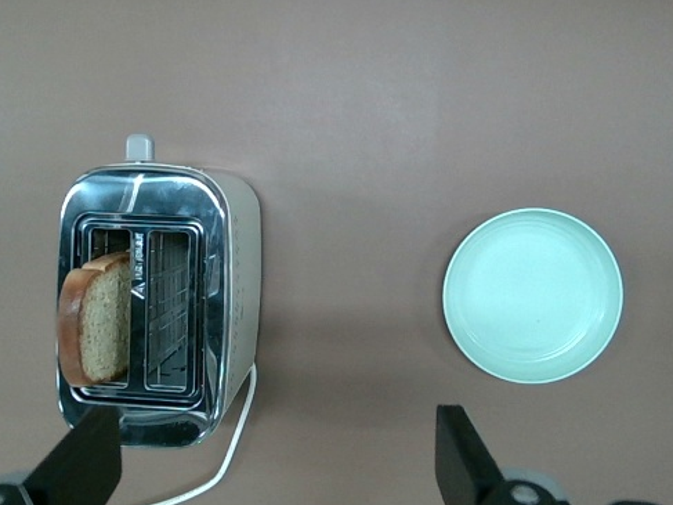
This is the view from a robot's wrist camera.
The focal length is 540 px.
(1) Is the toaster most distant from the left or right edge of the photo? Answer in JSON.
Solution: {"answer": "right"}
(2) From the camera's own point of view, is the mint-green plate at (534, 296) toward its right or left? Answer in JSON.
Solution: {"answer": "right"}
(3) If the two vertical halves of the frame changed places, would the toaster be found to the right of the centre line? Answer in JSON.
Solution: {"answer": "yes"}
